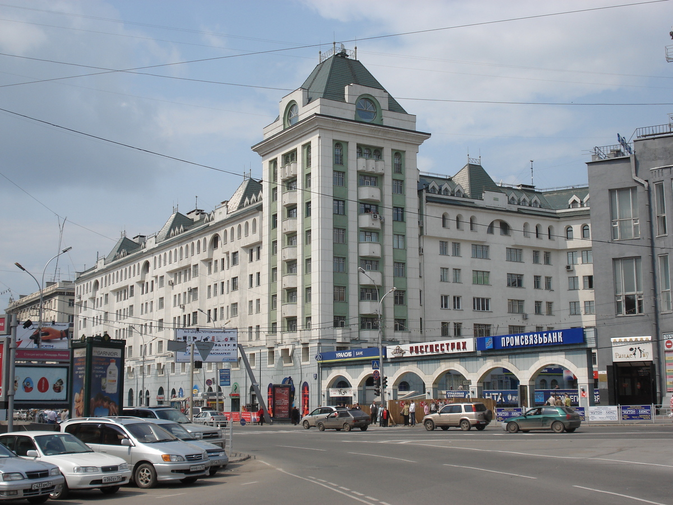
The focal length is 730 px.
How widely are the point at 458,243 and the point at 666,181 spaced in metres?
29.4

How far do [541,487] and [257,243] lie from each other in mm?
60217

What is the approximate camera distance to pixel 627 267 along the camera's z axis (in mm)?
46625

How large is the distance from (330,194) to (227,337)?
15206 mm

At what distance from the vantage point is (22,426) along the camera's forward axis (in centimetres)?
2817

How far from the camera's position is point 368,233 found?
66000 mm

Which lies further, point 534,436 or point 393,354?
point 393,354

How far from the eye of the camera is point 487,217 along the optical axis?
75.2 meters

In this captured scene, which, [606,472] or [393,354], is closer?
[606,472]

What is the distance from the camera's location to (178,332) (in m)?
63.3

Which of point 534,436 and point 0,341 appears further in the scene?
point 534,436

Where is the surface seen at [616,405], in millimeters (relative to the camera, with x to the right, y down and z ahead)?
(15533, 8522, 40781)

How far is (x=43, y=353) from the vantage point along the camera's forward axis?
35562 mm

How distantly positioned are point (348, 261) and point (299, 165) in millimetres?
9881

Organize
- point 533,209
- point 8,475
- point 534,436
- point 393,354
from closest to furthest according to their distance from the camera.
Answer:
point 8,475 → point 534,436 → point 393,354 → point 533,209

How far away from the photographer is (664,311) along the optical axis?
44.3 m

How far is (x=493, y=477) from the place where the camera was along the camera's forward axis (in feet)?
54.6

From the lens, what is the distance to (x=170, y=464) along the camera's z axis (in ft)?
55.1

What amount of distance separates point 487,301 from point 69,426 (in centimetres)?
5917

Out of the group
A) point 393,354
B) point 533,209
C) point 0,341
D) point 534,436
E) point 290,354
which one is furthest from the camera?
point 533,209

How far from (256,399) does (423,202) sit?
25031mm

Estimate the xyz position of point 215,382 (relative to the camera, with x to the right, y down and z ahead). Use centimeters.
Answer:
(-1227, 1318, 7419)

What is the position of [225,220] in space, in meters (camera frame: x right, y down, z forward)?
(-12.02, -3.44, 79.62)
